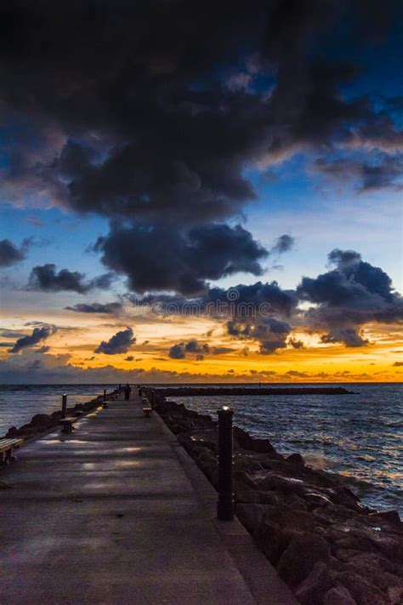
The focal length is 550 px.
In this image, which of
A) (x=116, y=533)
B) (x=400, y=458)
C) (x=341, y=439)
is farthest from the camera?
(x=341, y=439)

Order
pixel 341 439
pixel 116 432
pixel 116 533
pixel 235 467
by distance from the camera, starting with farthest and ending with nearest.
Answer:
pixel 341 439 > pixel 116 432 > pixel 235 467 > pixel 116 533

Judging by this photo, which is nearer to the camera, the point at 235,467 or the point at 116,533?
the point at 116,533

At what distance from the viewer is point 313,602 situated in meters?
4.00

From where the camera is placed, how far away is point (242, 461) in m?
12.3

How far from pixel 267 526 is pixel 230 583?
101cm

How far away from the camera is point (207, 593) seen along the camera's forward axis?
422 centimetres

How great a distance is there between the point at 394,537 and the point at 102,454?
20.8 feet

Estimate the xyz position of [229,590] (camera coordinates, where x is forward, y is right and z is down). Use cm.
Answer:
(428, 22, 224)

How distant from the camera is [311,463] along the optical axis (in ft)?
69.0

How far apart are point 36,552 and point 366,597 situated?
2.96m

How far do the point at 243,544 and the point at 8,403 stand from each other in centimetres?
6709

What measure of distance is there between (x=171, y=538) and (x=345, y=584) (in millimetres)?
1932

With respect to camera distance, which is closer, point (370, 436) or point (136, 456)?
point (136, 456)

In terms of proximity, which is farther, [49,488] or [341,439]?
[341,439]

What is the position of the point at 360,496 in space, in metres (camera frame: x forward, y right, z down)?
(14.73, 4.25, 5.20)

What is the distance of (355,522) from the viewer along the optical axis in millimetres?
7965

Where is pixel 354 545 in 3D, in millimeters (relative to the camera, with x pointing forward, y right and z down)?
(6258, 1739, 2770)

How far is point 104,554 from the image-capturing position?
511cm

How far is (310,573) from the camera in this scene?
14.1ft

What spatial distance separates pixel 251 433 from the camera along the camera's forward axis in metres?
31.3

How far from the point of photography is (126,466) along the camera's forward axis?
32.8 ft

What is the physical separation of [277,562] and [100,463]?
611cm
